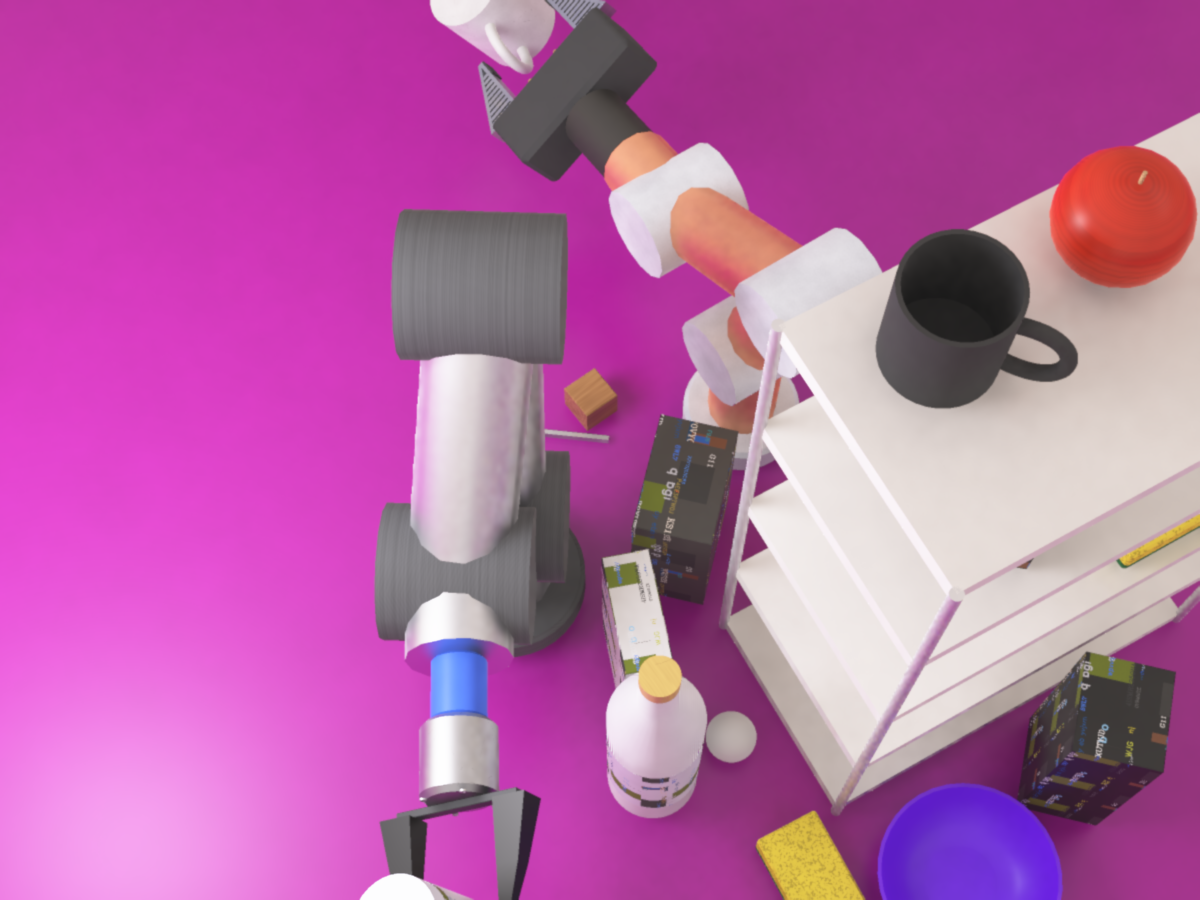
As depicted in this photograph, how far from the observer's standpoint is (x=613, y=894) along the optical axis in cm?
145.6

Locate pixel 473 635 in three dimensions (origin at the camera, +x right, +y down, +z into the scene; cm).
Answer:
(-9.2, 13.5, 127.8)

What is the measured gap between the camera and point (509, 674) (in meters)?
1.531

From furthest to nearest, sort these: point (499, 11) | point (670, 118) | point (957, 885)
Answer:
point (670, 118), point (499, 11), point (957, 885)

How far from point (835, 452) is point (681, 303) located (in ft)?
1.829

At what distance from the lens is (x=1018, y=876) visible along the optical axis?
1.450 m

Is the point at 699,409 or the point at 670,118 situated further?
the point at 670,118

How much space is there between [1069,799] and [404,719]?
0.559 m

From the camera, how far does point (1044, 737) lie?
1.422m

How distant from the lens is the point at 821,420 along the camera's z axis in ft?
3.767

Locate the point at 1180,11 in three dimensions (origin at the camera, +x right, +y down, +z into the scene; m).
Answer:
(0.595, -0.449, 1.801)

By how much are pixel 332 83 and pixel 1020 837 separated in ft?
3.218

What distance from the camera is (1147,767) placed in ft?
4.241

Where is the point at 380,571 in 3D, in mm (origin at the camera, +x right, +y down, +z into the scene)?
(-161, 89, 1293)

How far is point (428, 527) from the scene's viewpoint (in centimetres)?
128.8

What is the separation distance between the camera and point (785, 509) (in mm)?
1274

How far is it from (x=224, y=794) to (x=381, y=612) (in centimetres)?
30.2

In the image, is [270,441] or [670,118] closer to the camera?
[270,441]

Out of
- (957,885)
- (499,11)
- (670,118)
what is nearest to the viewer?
(957,885)

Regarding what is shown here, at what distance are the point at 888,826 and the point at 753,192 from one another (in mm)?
634

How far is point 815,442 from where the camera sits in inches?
44.96

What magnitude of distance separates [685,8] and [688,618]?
0.656m

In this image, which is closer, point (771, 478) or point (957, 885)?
point (957, 885)
